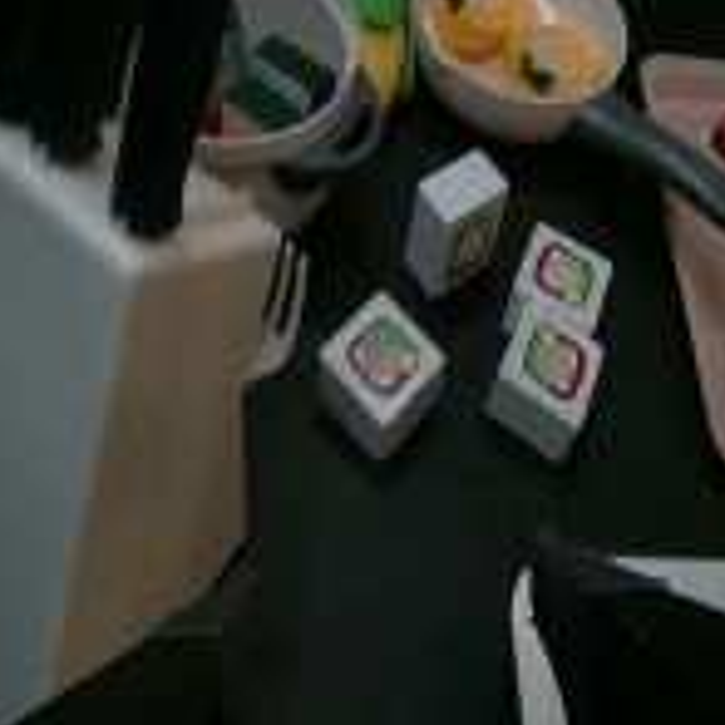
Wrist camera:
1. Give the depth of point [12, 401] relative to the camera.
~7.2 in
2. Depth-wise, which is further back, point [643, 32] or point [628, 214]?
point [643, 32]
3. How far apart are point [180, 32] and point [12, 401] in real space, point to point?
~3.0 in
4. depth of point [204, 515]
~9.3 in
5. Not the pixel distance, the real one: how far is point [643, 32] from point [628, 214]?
~4.5 in
